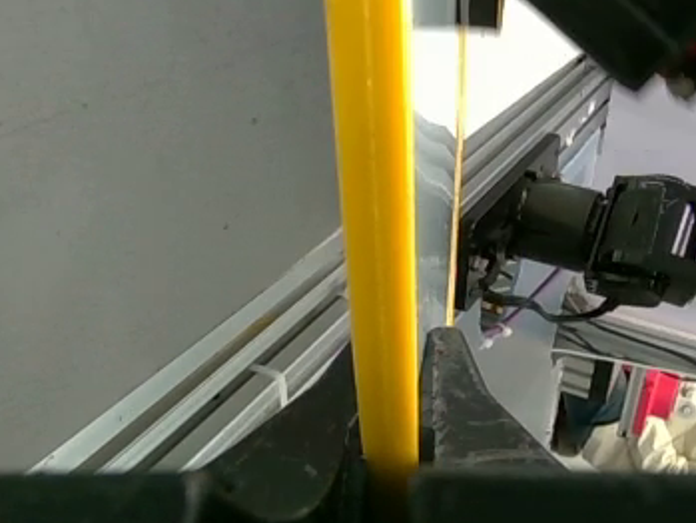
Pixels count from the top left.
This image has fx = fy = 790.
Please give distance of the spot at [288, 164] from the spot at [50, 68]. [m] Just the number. 0.116
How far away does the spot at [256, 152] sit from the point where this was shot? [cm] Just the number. 28.4
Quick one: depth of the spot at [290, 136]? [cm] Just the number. 30.0
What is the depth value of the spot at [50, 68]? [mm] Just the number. 199
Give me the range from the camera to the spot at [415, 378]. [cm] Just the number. 8.1
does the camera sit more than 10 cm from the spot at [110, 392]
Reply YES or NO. YES.
